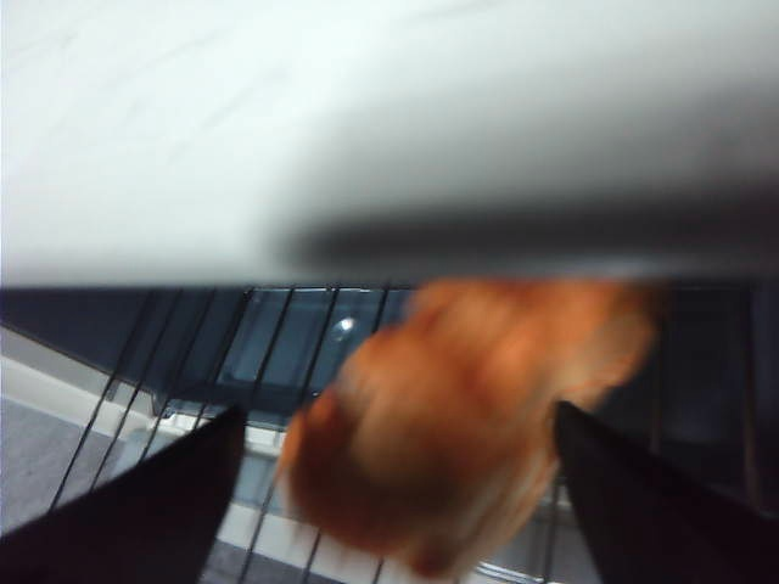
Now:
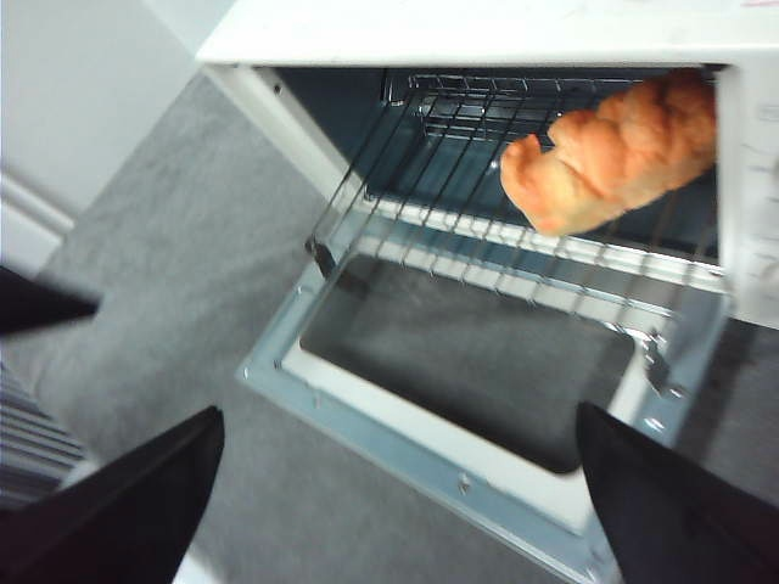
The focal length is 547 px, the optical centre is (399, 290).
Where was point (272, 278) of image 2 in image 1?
hidden
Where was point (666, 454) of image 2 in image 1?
on the gripper
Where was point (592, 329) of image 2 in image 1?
out of view
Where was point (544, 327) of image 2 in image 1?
out of view
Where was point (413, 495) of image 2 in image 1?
out of view
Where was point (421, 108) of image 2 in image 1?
hidden
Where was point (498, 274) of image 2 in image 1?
hidden
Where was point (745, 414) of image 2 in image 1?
out of view
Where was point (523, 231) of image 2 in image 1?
hidden
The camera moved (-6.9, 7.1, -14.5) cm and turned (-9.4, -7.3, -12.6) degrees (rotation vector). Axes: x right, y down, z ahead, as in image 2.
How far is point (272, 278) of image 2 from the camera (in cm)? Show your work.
Same point in image 1: hidden, so can't triangulate
Depth ~ 51.6 cm
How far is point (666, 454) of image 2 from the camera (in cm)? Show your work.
Same point in image 1: it moves with the camera, so can't triangulate
Depth ~ 9.5 cm
